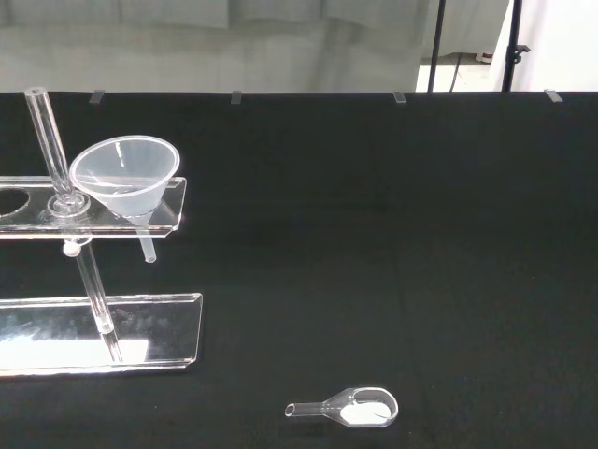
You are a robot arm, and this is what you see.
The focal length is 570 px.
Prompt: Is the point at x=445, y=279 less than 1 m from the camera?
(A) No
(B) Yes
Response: B

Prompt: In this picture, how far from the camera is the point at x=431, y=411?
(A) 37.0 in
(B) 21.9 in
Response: B

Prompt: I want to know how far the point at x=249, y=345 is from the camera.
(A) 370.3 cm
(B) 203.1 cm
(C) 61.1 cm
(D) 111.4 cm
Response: C

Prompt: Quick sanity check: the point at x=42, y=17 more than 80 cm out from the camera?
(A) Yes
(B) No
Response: A

